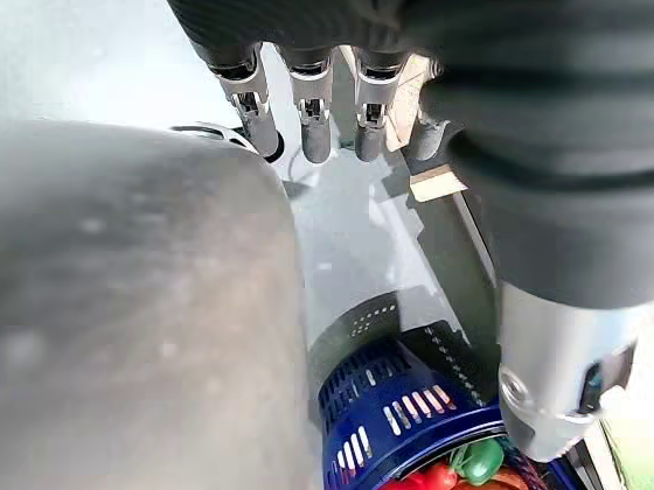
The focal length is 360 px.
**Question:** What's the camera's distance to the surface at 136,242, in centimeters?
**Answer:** 11.6 centimeters

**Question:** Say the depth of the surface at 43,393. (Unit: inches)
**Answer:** 3.2 inches

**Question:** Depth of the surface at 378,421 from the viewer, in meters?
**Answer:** 0.472 meters

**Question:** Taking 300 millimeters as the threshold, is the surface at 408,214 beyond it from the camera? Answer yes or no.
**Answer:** yes

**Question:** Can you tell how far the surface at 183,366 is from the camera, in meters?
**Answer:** 0.104 meters

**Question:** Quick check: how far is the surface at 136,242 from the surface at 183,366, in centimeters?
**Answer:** 4.2 centimeters

